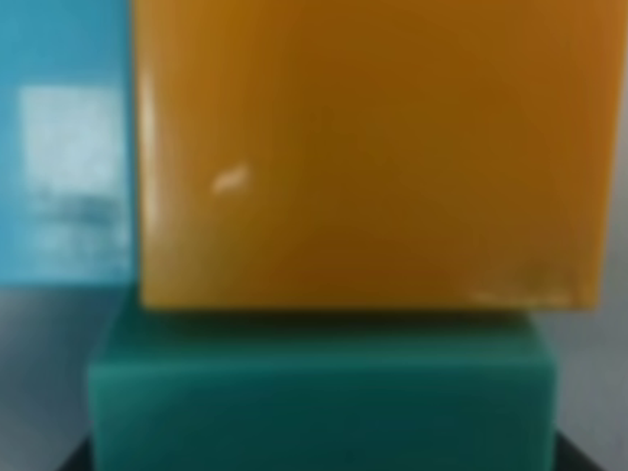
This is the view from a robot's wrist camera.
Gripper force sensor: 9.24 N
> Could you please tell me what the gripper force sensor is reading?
The gripper force sensor reads 9.24 N.
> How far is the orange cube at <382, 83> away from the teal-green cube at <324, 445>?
1.2 inches
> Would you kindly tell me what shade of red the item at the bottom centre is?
It is teal-green, not red.
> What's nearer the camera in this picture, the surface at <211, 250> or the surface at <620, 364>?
The surface at <211, 250>
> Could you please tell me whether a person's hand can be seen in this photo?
No, there is no hand in view.
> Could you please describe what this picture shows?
It is a blurry close-up of an orange block above a teal-green block, with part of a blue block at the left edge and a grey background.
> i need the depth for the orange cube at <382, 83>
2.8 inches
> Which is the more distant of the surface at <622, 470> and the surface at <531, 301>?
The surface at <622, 470>
